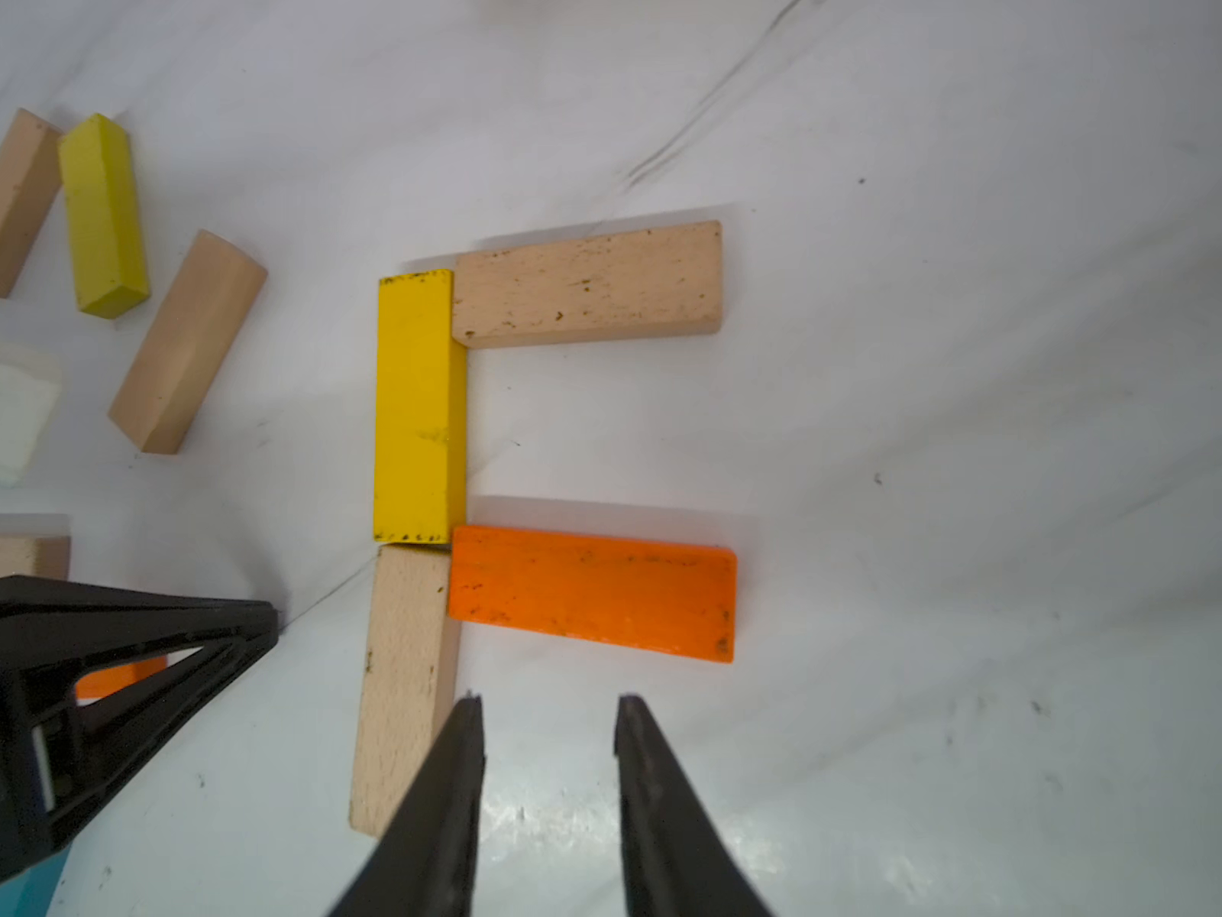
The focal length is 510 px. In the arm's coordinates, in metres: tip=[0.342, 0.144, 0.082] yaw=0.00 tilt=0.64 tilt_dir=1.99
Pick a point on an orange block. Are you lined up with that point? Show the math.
Orange block: at (610, 590)
Spot straight below the gripper: (606, 645)
Offset right in the image ≈ 0.001 m
Offset up in the image ≈ 0.015 m
Image right, in the arm's axes = (cos(yaw), sin(yaw)) = (cos(0.00), sin(0.00)) = (1.000, 0.000)
Image up, in the arm's axes = (-sin(yaw), cos(yaw)) = (0.000, 1.000)
Move = offset right · image right + offset up · image up = 0.001 · (1.000, 0.000) + 0.015 · (0.000, 1.000) = (0.001, 0.015) m
Goal = tip + move = (0.342, 0.144) + (0.001, 0.015) = (0.343, 0.159) m
Length of the move = √(0.001² + 0.015²) = 0.015 m
Lined up (within 0.02 m)? 0.015 < 0.02, so yes
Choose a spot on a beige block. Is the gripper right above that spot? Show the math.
Beige block: at (631, 284)
Spot straight below the gripper: (606, 645)
Offset right in the image ≈ 0.009 m
Offset up in the image ≈ 0.101 m
Image right, in the arm's axes = (cos(yaw), sin(yaw)) = (cos(0.00), sin(0.00)) = (1.000, 0.000)
Image up, in the arm's axes = (-sin(yaw), cos(yaw)) = (0.000, 1.000)
Move = offset right · image right + offset up · image up = 0.009 · (1.000, 0.000) + 0.101 · (0.000, 1.000) = (0.009, 0.101) m
Goal = tip + move = (0.342, 0.144) + (0.009, 0.101) = (0.351, 0.245) m
Length of the move = √(0.009² + 0.101²) = 0.101 m
Lined up (within 0.02 m)? 0.101 ≥ 0.02, so no
